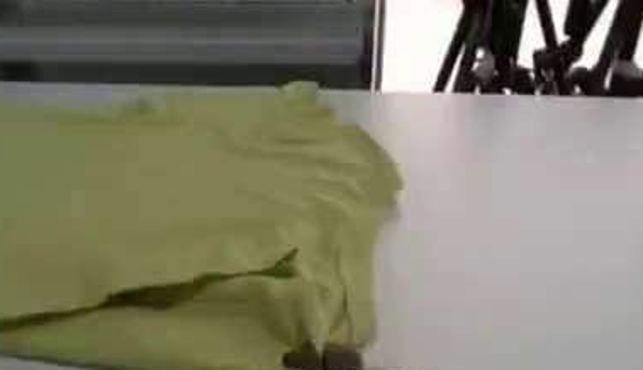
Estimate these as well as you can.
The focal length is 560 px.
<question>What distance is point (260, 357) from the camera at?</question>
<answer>About 9.2 in</answer>
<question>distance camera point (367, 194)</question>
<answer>About 14.6 in</answer>
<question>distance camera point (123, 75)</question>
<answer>About 56.6 in</answer>
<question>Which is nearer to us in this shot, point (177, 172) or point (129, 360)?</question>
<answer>Point (129, 360)</answer>
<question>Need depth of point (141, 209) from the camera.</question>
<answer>About 14.2 in</answer>
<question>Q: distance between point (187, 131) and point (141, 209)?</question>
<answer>About 5.3 in</answer>
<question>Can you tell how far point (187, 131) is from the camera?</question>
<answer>About 18.8 in</answer>
